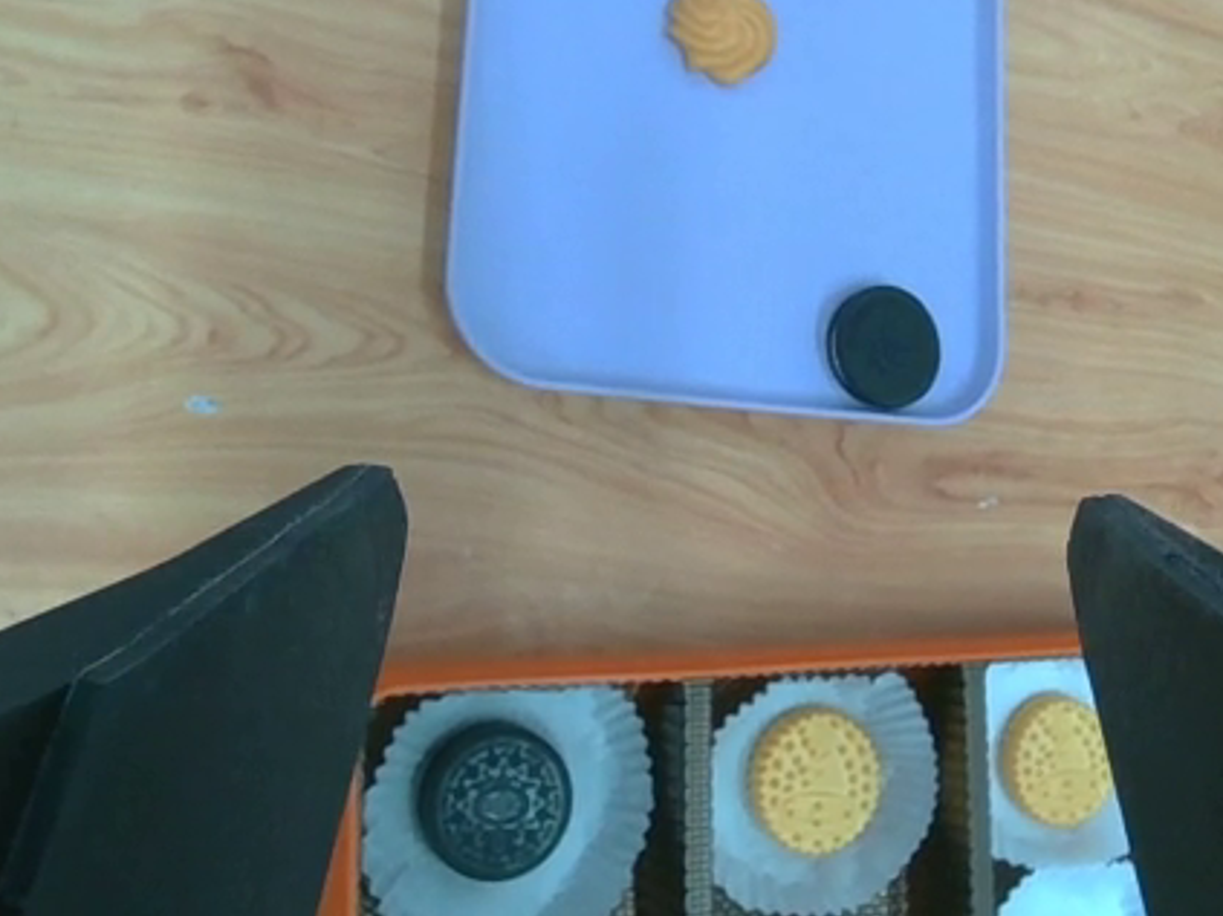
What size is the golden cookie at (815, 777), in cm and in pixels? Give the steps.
Real span ≈ 5.0 cm
Opposite edges: (815, 706), (815, 856)
Apparent span = 856 − 706 = 150 px
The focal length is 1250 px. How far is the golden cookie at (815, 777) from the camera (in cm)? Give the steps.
Distance = focal length × real span / apparent span = 1250 × 5.0 / 150 = 41.7 cm
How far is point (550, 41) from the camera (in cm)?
43.9
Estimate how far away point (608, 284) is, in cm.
43.5
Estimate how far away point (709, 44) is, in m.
0.460
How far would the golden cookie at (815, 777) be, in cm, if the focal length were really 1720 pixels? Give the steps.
Distance = focal length × real span / apparent span = 1720 × 5.0 / 150 = 57.3 cm
